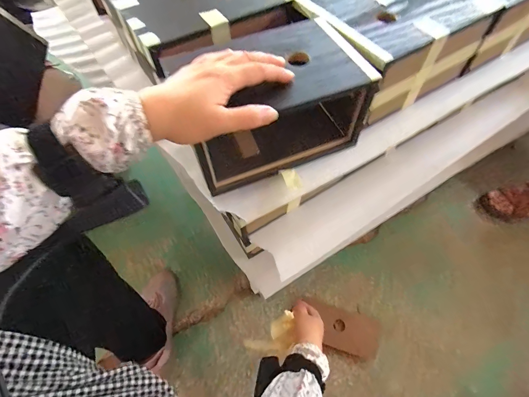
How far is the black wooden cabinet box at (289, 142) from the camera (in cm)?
36.4
